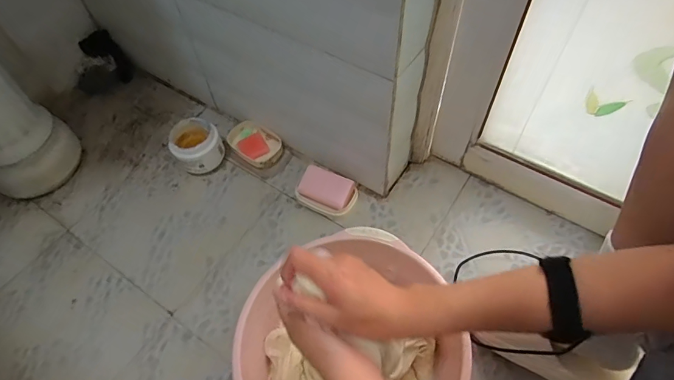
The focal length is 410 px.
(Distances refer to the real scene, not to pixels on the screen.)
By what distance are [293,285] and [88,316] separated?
0.548m

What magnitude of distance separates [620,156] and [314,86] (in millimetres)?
500

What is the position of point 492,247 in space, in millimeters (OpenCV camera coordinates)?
(287, 106, 759)

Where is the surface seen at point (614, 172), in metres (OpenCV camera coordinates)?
(0.450, -0.029, 0.667)

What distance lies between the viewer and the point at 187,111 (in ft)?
3.306

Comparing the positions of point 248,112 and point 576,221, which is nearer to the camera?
point 576,221

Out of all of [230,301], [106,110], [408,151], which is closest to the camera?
[230,301]

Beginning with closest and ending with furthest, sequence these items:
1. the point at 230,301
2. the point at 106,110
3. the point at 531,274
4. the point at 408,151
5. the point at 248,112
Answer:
the point at 531,274
the point at 230,301
the point at 408,151
the point at 248,112
the point at 106,110

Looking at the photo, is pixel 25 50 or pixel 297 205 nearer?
pixel 297 205

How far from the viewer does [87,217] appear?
0.854 metres

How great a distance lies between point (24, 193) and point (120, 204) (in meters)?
0.203

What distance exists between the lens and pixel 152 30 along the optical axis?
90.4 centimetres

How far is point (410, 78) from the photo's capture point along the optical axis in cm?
68.2

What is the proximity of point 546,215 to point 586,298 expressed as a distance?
50.4cm

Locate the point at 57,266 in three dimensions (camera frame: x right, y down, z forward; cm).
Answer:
(-53.7, 14.7, 79.1)

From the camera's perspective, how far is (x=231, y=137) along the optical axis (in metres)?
0.937

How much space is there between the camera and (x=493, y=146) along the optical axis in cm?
77.9

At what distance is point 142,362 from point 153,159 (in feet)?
1.476

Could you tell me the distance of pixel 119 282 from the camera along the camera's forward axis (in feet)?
2.518

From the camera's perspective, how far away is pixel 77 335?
71.1 centimetres

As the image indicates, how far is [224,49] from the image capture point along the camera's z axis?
79.9cm

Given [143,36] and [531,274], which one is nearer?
[531,274]

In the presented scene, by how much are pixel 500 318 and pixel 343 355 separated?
138mm
